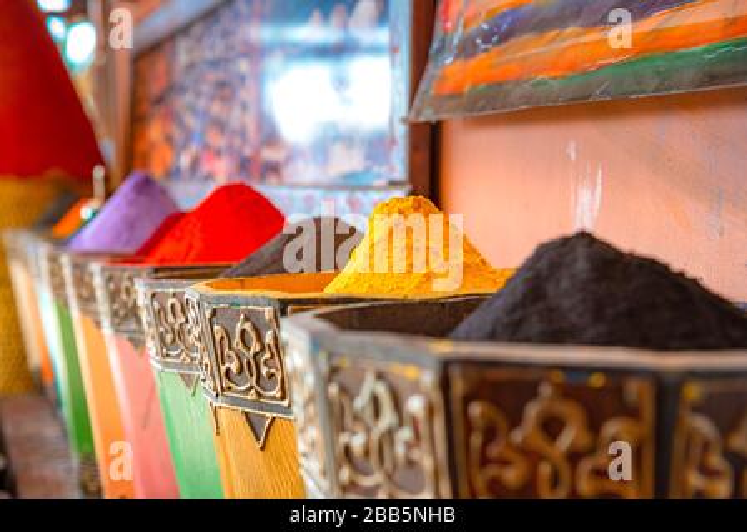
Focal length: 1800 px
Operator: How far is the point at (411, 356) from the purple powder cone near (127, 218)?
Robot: 7 feet
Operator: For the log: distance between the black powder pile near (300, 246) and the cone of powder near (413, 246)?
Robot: 1 foot
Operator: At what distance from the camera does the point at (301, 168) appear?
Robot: 17 feet
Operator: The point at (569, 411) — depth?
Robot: 7 feet
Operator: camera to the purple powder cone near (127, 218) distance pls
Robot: 14 feet
